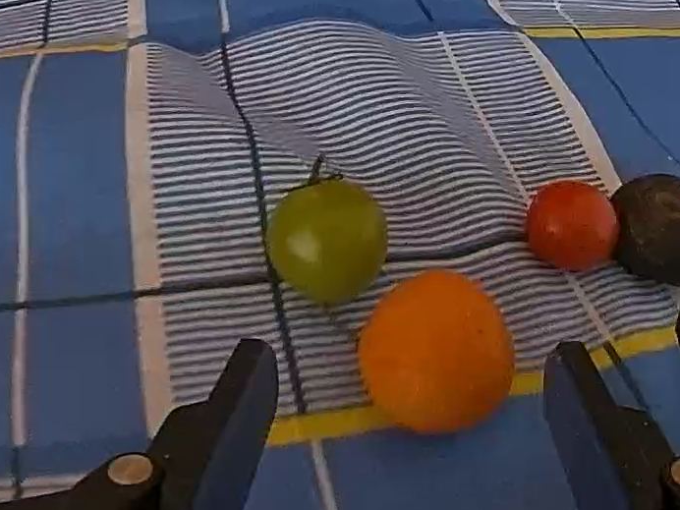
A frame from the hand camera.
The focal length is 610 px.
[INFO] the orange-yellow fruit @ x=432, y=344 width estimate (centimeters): 3.7
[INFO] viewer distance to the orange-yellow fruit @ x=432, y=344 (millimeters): 135
